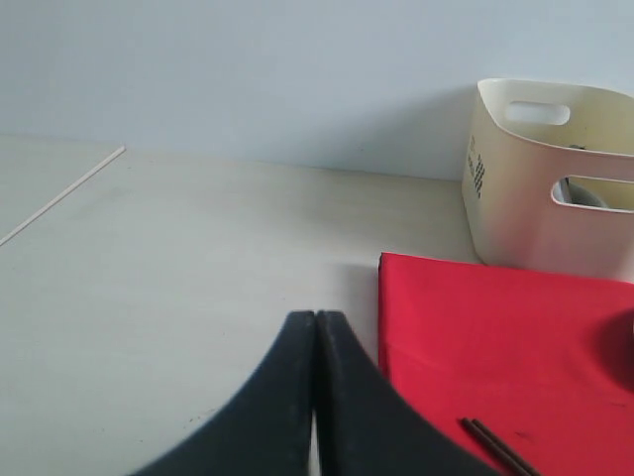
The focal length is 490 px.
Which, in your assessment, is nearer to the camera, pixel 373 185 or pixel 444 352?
pixel 444 352

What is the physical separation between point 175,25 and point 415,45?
0.968ft

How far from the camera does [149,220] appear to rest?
53.7 cm

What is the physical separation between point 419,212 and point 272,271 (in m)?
0.209

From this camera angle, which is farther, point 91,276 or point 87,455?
point 91,276

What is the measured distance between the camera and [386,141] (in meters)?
0.650

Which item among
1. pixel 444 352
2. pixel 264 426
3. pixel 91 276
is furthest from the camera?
pixel 91 276

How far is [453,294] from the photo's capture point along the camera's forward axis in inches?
16.41

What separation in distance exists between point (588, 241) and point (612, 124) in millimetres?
225

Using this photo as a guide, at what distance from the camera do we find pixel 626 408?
0.329 m

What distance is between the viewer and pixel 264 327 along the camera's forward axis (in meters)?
0.398

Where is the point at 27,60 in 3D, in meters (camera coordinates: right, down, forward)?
(-0.386, -0.208, 0.660)

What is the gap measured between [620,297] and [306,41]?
43.0 centimetres

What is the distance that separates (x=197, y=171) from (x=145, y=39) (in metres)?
0.176

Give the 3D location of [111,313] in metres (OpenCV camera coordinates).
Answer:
(-0.168, 0.081, 0.405)

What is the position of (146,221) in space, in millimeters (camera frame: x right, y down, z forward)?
(-186, 6, 536)

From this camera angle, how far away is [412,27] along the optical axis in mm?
574

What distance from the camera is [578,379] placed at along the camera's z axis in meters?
0.349

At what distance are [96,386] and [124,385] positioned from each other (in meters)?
0.018

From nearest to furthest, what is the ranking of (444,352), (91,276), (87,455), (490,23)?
1. (87,455)
2. (444,352)
3. (91,276)
4. (490,23)

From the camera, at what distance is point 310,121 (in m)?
0.650

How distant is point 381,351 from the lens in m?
0.364

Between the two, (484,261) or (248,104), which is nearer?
(484,261)
